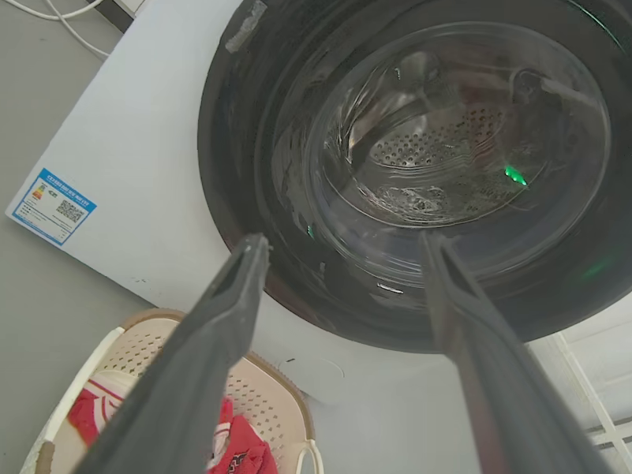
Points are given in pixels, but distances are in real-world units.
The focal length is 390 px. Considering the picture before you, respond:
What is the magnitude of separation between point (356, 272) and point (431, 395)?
799 millimetres

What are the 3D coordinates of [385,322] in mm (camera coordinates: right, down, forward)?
(92, 114, 515)

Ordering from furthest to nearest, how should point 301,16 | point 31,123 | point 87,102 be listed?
1. point 31,123
2. point 87,102
3. point 301,16

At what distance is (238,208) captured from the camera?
0.426 m

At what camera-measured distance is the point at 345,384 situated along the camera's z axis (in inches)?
27.98

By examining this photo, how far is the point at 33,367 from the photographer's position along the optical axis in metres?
0.495

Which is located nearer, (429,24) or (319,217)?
(429,24)

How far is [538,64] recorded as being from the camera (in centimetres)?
32.7

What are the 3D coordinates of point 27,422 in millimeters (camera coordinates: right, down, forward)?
(-330, 212, 464)

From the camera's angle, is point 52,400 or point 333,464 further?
point 333,464

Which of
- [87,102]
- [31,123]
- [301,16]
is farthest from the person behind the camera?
[31,123]

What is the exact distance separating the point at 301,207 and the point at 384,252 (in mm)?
134

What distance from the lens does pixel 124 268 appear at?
0.567 metres

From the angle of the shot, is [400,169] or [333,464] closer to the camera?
[400,169]

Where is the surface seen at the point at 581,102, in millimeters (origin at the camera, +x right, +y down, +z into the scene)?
(249, -126, 334)

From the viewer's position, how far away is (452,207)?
0.485m

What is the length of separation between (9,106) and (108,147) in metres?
0.364

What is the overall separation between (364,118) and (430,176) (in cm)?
11.5

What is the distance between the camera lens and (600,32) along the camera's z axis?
0.282 meters

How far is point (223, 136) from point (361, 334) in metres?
0.313

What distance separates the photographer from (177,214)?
0.484 m

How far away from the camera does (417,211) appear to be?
1.627 ft

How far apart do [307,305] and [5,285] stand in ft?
1.265
